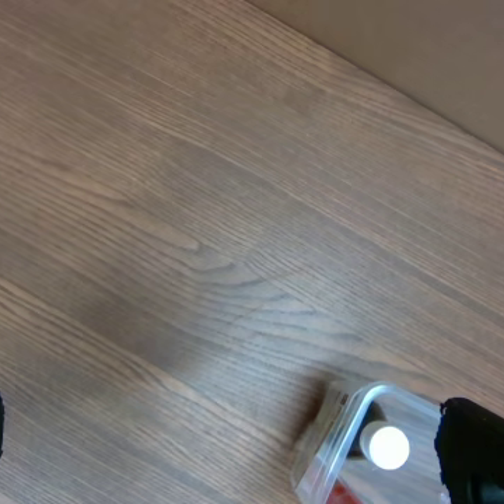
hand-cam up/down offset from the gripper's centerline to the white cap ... 0.191 m down
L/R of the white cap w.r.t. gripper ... right
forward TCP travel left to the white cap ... 0.162 m
